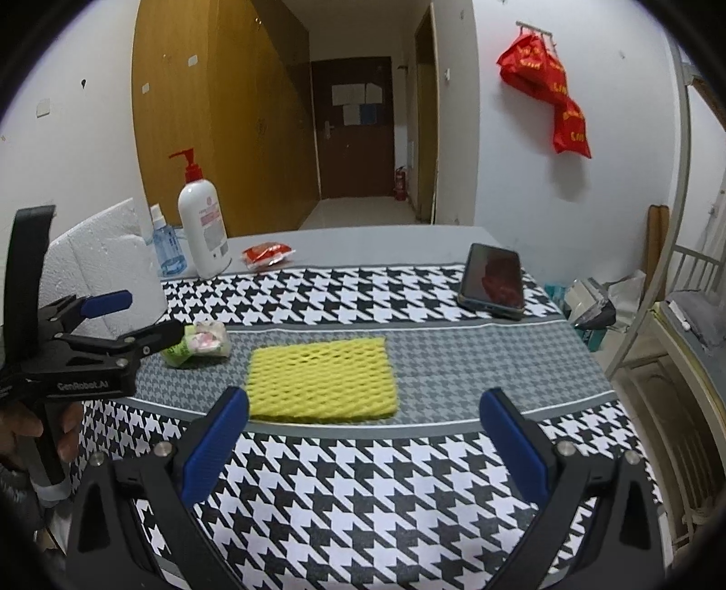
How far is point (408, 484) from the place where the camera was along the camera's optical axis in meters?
0.144

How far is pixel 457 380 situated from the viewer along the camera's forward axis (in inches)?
8.19

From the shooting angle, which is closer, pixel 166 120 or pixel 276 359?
pixel 276 359

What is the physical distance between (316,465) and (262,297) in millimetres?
219

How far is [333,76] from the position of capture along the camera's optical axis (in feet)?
8.679

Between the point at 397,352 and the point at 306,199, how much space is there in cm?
310.8

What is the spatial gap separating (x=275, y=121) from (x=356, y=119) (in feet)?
5.337

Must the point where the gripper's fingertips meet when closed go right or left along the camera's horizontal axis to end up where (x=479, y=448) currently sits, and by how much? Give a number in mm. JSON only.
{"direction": "right", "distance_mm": 77}

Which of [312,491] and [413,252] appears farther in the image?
[413,252]

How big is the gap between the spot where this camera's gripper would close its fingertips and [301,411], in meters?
0.074

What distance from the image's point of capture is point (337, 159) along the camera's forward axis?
11.011 feet

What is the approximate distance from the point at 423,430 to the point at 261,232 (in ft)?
6.310

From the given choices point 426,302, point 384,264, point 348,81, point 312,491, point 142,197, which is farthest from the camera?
point 348,81

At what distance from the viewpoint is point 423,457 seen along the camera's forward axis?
0.159 metres

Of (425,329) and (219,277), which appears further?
(219,277)

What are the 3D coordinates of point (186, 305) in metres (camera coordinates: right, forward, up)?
(-0.238, 0.319, 0.005)

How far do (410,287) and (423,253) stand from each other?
9.8 centimetres

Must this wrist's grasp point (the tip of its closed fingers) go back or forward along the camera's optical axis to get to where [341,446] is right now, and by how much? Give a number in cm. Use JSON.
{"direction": "forward", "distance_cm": 4.0}

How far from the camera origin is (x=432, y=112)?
2040 mm

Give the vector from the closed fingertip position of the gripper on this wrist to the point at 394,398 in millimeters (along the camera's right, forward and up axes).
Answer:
(20, 56, -26)

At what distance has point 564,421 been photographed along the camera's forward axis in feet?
0.527

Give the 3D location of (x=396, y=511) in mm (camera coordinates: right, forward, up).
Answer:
(19, 130, -118)

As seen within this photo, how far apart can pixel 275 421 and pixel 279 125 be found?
2.504 metres

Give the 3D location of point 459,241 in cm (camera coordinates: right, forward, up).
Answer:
(15.8, 42.9, 11.1)

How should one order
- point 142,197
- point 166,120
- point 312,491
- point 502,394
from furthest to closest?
1. point 142,197
2. point 166,120
3. point 312,491
4. point 502,394

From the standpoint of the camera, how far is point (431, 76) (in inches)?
71.20

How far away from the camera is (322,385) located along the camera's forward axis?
19.2 cm
